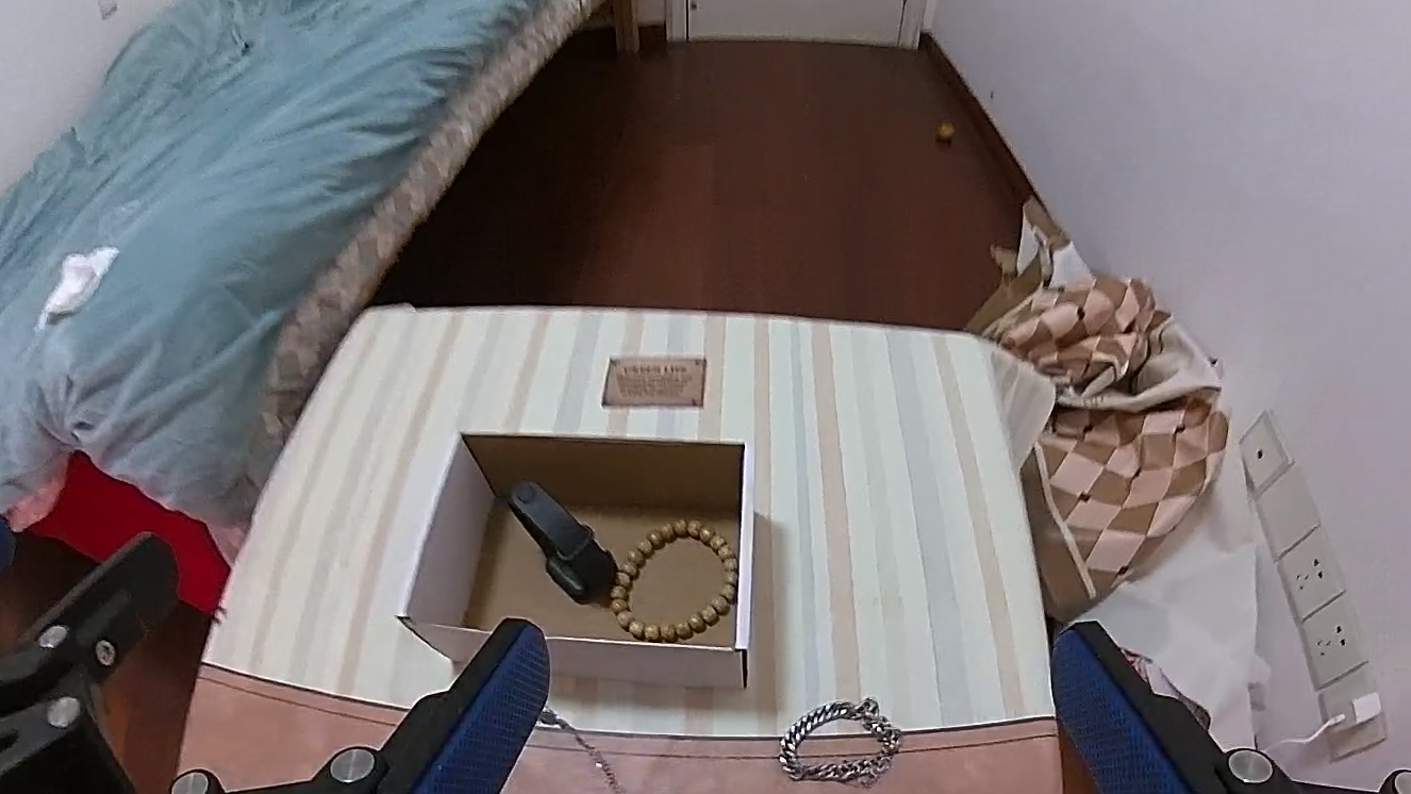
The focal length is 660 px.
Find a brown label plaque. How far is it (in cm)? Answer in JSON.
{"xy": [656, 382], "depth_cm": 47.6}
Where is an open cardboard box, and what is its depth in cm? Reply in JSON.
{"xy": [453, 489], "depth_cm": 34.4}
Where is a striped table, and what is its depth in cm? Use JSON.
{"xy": [890, 489], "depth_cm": 43.5}
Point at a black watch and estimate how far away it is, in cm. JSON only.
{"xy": [562, 542], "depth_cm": 34.0}
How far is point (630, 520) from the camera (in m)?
0.405
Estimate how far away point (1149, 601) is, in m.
0.688
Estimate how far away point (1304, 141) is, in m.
0.557
